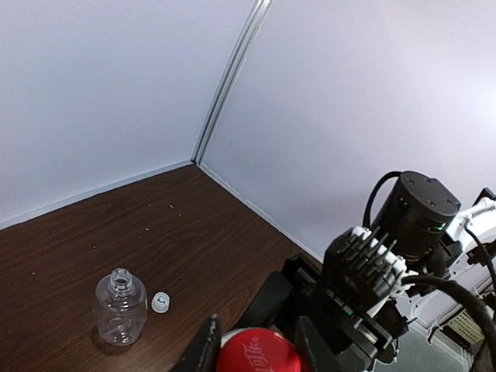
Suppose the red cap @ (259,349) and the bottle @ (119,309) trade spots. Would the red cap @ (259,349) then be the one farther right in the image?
No.
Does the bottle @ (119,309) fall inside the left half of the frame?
Yes.
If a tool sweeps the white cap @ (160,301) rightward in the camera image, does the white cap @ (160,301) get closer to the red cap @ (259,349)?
Yes.
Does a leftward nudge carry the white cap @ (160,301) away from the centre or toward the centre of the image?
Away from the centre.
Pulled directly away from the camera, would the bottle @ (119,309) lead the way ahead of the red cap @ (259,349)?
Yes.
